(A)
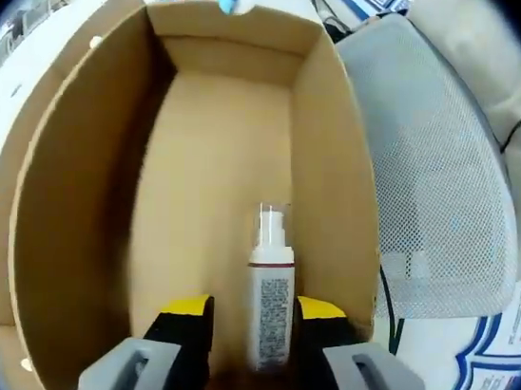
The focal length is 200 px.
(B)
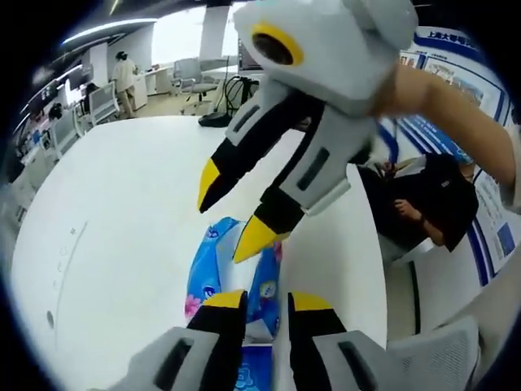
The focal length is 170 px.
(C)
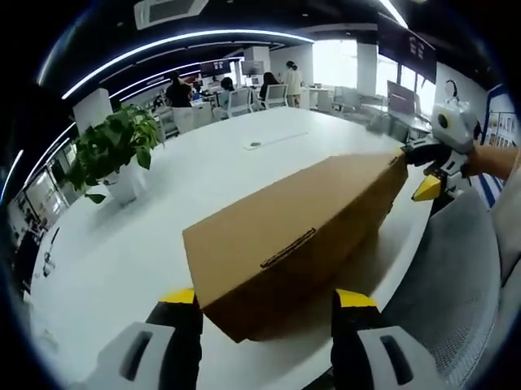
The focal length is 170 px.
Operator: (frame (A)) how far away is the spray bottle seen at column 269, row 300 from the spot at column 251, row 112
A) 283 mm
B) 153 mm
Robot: B
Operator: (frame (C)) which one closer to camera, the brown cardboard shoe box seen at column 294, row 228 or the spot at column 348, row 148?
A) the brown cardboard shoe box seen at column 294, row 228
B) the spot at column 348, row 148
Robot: A
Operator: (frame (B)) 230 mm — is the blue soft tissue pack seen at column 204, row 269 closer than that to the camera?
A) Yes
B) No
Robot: A
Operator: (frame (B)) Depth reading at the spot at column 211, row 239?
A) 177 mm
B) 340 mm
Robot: A
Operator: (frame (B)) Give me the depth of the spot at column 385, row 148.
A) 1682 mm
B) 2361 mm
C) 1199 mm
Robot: A
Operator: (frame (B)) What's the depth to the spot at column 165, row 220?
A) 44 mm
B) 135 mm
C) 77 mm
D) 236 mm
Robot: D
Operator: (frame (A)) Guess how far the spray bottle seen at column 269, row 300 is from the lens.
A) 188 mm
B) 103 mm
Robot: B
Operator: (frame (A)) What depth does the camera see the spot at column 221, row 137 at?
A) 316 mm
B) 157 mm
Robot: B
